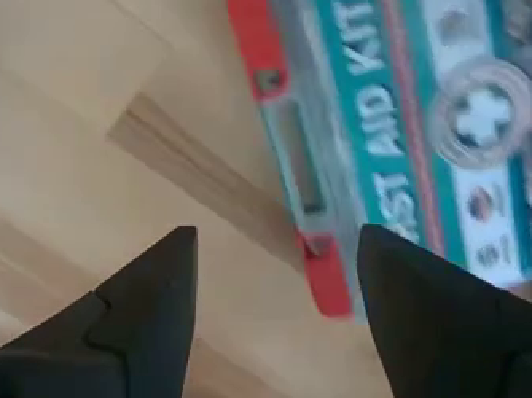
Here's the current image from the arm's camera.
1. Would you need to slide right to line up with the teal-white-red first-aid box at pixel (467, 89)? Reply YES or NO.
YES
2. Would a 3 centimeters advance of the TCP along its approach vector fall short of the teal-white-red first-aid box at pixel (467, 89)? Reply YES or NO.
YES
